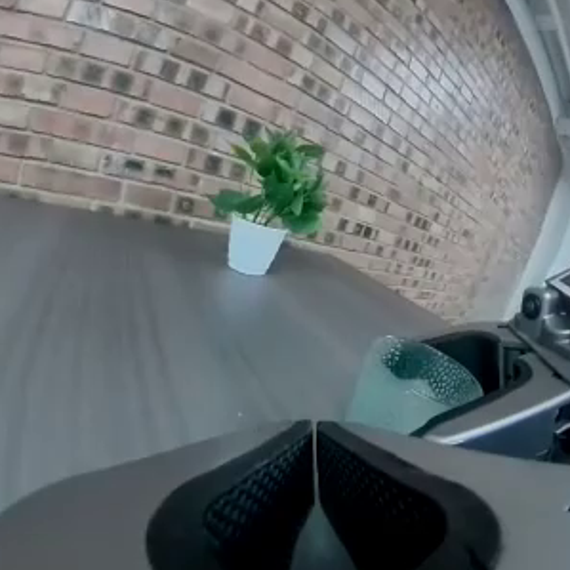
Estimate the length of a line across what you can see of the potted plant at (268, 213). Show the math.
True size ≈ 22.1 cm
Opposite edges: (265, 140), (270, 262)
Apparent size = sqrt((270 - 265)^2 + (262 - 140)^2) = 122 px
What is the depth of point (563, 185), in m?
2.520
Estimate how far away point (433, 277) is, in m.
1.564
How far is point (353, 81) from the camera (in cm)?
80.0
